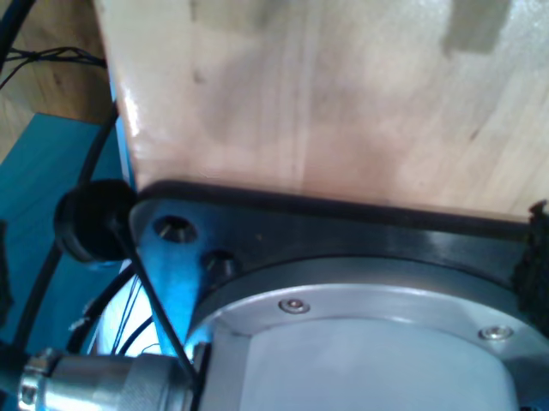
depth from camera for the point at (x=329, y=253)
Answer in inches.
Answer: Somewhere near 5.3 inches.
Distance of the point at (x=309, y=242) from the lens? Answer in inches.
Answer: 5.3 inches, roughly.
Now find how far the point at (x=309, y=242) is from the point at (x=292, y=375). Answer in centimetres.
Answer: The distance is about 3.4 centimetres.
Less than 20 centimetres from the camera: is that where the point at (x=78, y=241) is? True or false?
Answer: True
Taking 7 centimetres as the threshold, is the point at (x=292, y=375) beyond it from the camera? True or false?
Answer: True
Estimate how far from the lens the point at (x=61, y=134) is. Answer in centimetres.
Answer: Somewhere near 123.8 centimetres.
